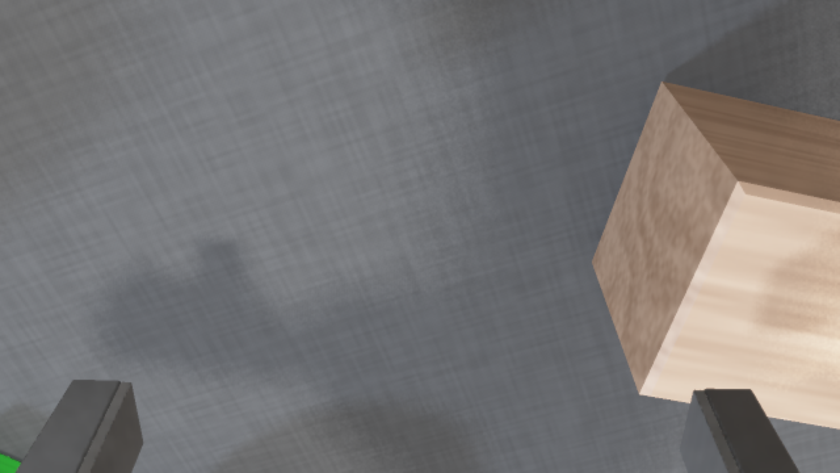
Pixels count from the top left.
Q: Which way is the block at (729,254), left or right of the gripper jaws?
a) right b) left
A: a)
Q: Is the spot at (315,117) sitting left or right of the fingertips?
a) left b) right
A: a)
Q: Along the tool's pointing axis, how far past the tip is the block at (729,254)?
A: 1.5 centimetres
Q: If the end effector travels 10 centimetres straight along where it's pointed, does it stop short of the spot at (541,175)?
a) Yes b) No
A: b)
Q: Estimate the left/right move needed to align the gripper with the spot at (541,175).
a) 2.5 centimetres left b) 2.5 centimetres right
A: b)
